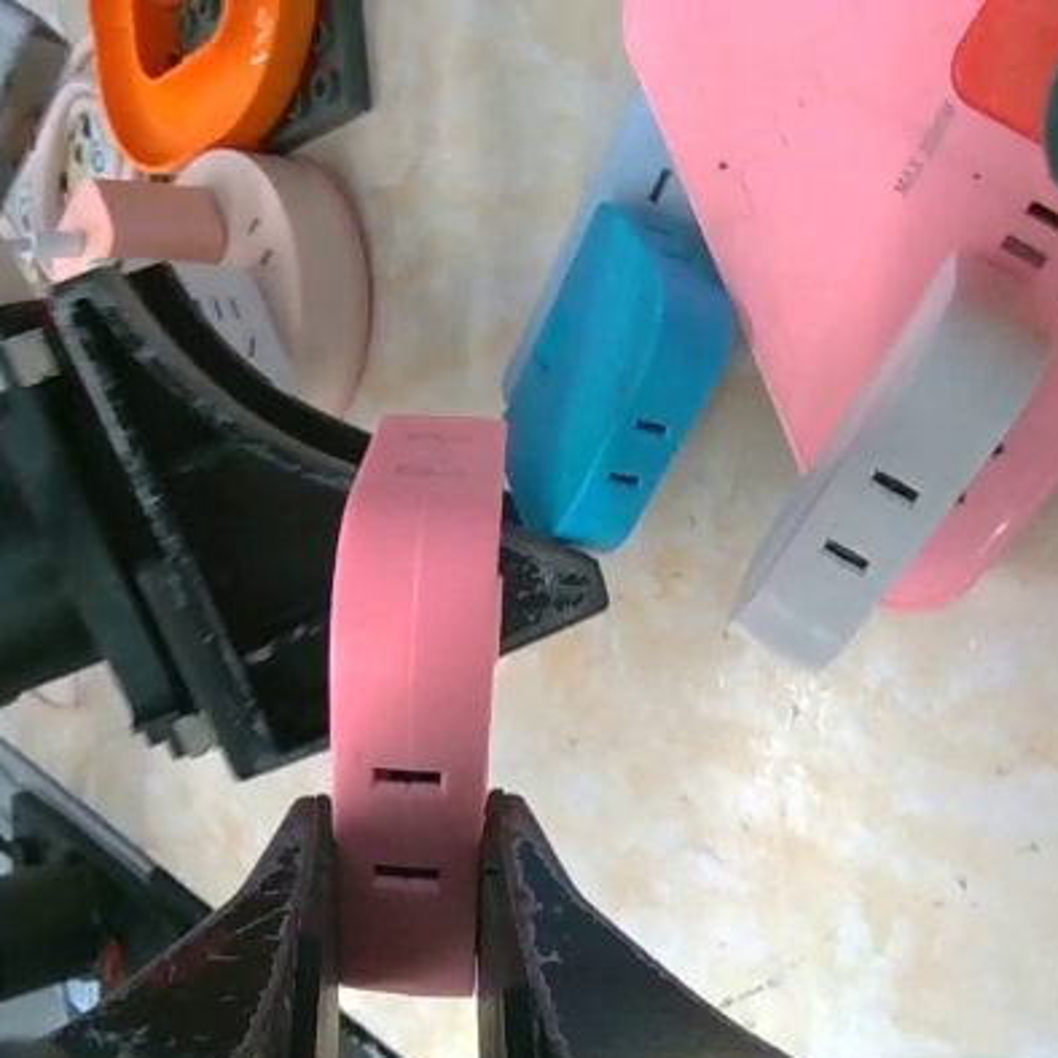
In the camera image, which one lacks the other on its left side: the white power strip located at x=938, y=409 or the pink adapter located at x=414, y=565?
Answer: The pink adapter
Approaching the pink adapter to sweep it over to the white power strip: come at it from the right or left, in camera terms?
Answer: Left
